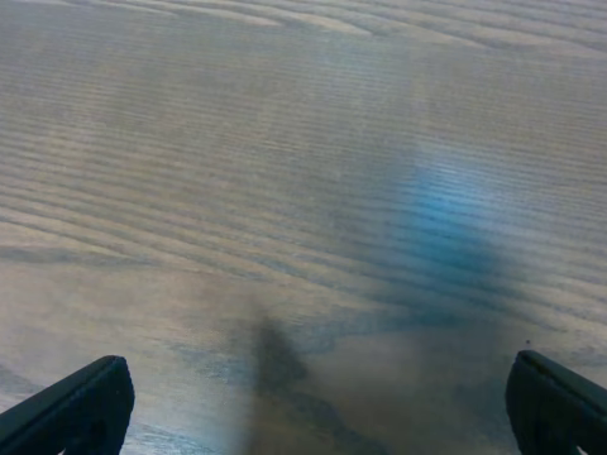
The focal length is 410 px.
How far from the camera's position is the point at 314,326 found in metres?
0.181

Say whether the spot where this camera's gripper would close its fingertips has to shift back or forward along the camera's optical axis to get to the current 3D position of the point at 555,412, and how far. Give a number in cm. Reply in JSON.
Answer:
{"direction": "back", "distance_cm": 1.9}

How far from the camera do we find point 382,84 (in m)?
0.247

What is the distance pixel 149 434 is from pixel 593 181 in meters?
0.241

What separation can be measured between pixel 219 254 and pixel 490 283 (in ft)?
0.417

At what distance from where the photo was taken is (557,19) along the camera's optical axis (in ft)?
0.877

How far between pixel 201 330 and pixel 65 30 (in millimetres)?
240

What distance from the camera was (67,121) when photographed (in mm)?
245

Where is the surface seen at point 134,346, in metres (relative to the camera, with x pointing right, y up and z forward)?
(-0.074, -0.052, 0.180)

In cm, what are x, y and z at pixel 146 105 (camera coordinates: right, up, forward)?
(-9.5, 7.3, 24.8)

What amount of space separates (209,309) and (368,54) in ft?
0.603

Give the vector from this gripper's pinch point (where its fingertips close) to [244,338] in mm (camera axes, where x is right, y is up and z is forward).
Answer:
(-27, -14, 84)

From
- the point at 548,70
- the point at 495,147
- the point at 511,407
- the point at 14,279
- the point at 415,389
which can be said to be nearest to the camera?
the point at 511,407

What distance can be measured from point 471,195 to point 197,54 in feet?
0.625

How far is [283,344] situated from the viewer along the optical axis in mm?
178

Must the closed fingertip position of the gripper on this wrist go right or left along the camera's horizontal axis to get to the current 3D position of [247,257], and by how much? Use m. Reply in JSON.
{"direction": "left", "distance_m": 0.028}

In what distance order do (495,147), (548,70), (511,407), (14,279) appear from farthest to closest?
(548,70) → (495,147) → (14,279) → (511,407)

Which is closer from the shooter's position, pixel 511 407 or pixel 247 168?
pixel 511 407

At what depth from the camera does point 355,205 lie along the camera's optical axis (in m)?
0.208

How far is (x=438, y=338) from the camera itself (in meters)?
0.175

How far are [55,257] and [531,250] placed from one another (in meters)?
0.231

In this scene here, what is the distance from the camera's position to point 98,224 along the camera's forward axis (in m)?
0.211

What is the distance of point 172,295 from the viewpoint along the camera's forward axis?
0.191 metres

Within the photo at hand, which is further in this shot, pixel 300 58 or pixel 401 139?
pixel 300 58

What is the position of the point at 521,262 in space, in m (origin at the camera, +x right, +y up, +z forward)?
(0.102, -0.016, 0.190)

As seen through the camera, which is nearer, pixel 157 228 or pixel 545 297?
pixel 545 297

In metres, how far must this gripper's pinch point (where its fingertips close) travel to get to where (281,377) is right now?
0.082
